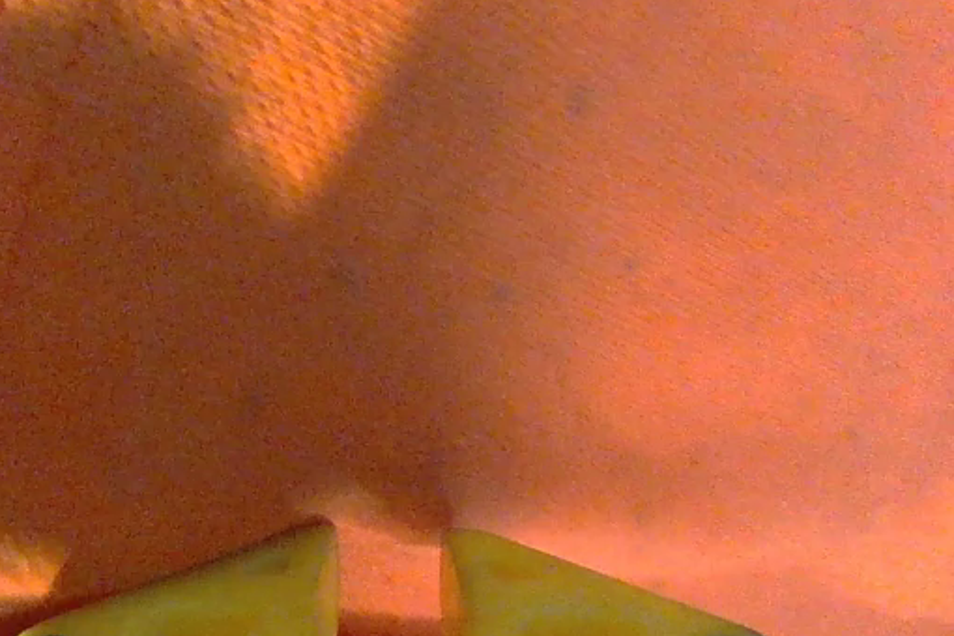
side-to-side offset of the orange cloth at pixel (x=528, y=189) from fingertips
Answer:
Right by 0.015 metres
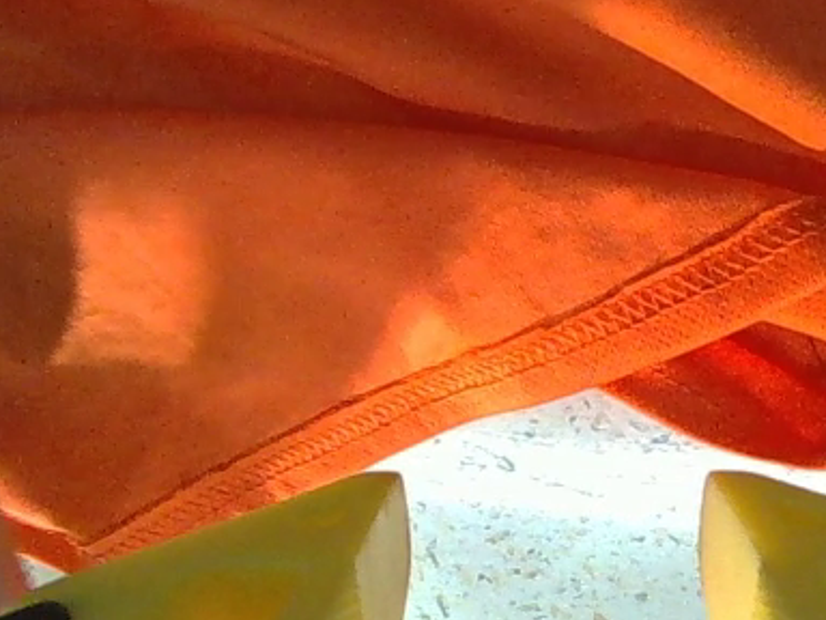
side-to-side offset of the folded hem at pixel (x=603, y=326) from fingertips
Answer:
Right by 0.011 metres
